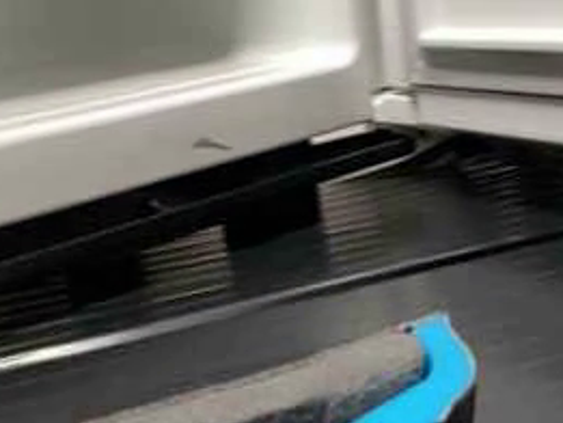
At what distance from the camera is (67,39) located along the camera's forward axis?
2.419 feet

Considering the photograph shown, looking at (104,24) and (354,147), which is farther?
(104,24)

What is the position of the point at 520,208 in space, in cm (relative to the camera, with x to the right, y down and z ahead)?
(11.7, -0.2, 47.0)

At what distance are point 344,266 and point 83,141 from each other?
0.412 feet

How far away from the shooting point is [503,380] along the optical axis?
0.957ft

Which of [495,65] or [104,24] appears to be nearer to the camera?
[495,65]

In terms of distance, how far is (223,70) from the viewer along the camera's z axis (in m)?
0.580

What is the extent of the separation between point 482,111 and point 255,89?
113 mm

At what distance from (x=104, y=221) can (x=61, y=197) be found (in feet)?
0.087

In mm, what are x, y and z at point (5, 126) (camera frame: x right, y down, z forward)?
(-117, -36, 417)

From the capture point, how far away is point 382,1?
517 millimetres

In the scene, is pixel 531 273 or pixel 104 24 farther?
pixel 104 24

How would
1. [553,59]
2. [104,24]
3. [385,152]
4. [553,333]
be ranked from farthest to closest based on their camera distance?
[104,24] → [385,152] → [553,59] → [553,333]

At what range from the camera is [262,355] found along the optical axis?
1.112 feet

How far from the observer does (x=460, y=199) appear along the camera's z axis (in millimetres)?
504

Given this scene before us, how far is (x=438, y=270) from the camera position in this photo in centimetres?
39.8

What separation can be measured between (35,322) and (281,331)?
0.369 ft

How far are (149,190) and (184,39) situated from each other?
9.14 inches

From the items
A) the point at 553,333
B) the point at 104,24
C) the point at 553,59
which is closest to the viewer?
the point at 553,333

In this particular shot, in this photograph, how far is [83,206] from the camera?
0.433m

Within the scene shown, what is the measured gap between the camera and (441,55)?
0.479 meters

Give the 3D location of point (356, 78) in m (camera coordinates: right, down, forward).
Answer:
(0.042, -0.073, 0.534)

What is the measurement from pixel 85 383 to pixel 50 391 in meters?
0.012
